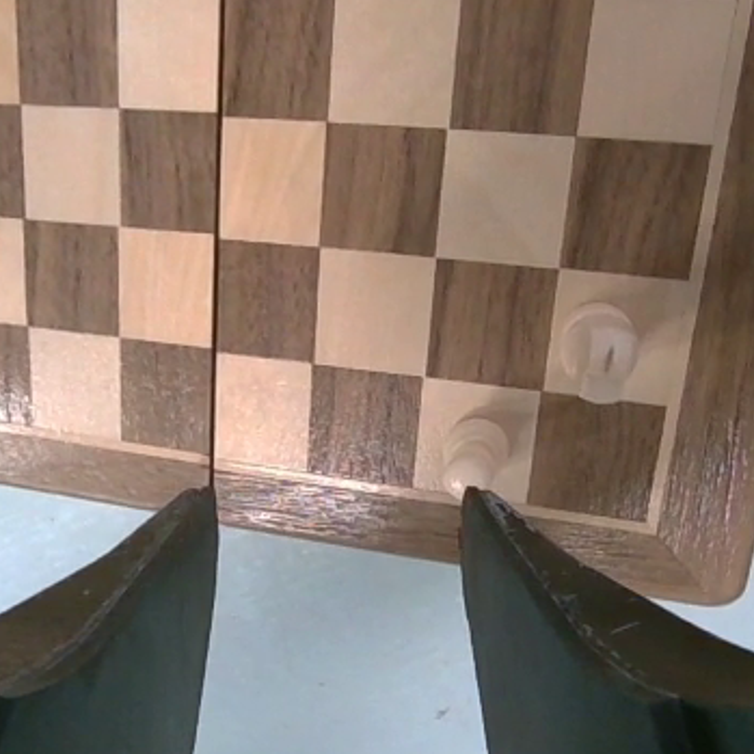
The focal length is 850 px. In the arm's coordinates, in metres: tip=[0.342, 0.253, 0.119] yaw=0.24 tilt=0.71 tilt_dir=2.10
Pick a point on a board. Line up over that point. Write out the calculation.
Board: pixel (260, 173)
Going straight down, the gripper lands at: (409, 416)
Gap right in the picture ≈ -0.039 m
Gap up in the picture ≈ 0.061 m
Picture right, in the arm's axes = (cos(yaw), sin(yaw)) = (cos(0.24), sin(0.24)) = (0.971, 0.238)
Picture up, in the arm's axes = (-sin(yaw), cos(yaw)) = (-0.238, 0.971)
Move = gap right × picture right + gap up × picture up = -0.039 × (0.971, 0.238) + 0.061 × (-0.238, 0.971) = (-0.052, 0.050) m
New position = tip + move = (0.342, 0.253) + (-0.052, 0.050) = (0.290, 0.303) m
Length of the move = √((-0.052)² + 0.050²) = 0.072 m
Lined up to begin with (within 0.02 m)? 0.072 ≥ 0.02, so no
